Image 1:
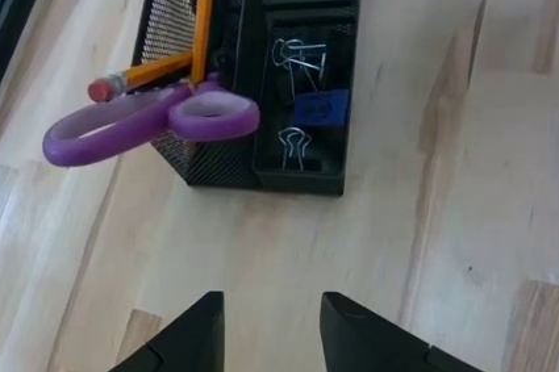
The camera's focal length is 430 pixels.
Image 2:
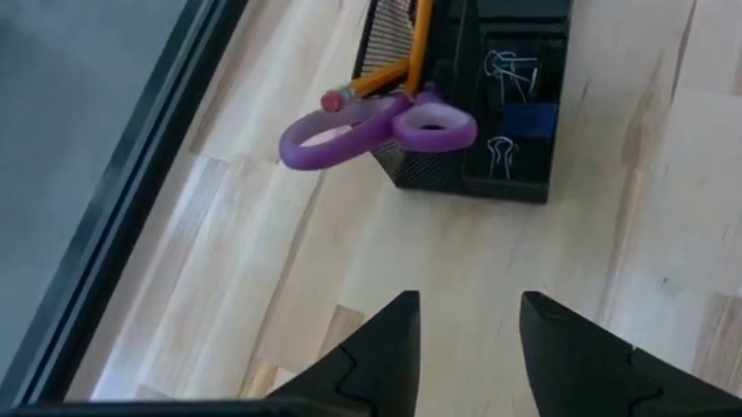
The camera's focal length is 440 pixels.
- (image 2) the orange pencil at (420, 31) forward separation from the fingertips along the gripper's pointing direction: 18 centimeters
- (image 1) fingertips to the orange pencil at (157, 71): left 5 centimeters, up 6 centimeters, forward 13 centimeters
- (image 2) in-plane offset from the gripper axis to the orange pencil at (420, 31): left 2 centimeters, up 8 centimeters
